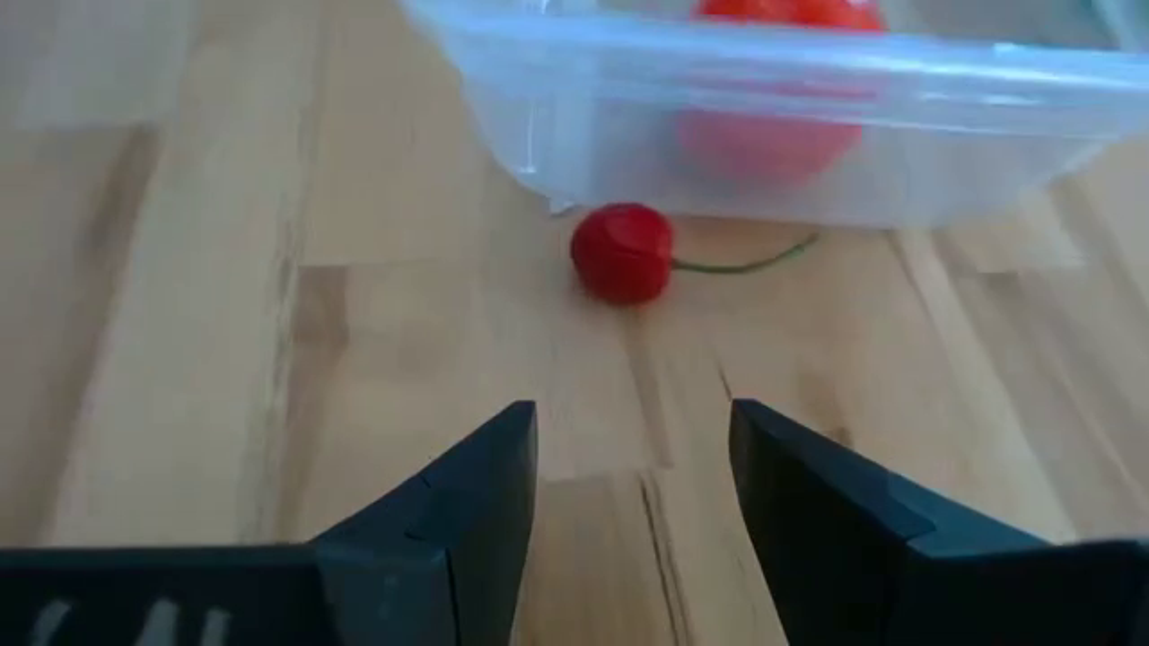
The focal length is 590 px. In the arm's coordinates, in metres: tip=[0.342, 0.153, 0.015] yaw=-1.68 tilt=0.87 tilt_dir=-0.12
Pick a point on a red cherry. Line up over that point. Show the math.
Red cherry: pixel (623, 253)
Going straight down, the gripper lands at: (626, 471)
Gap right in the picture ≈ 0.000 m
Gap up in the picture ≈ 0.048 m
Picture right, in the arm's axes = (cos(yaw), sin(yaw)) = (cos(-1.68), sin(-1.68)) = (-0.109, -0.994)
Picture up, in the arm's axes = (-sin(yaw), cos(yaw)) = (0.994, -0.109)
Move = gap right × picture right + gap up × picture up = 0.000 × (-0.109, -0.994) + 0.048 × (0.994, -0.109) = (0.048, -0.005) m
New position = tip + move = (0.342, 0.153) + (0.048, -0.005) = (0.390, 0.148) m
Length of the move = √(0.048² + (-0.005)²) = 0.048 m
Lined up to begin with (within 0.02 m)? 0.048 ≥ 0.02, so no
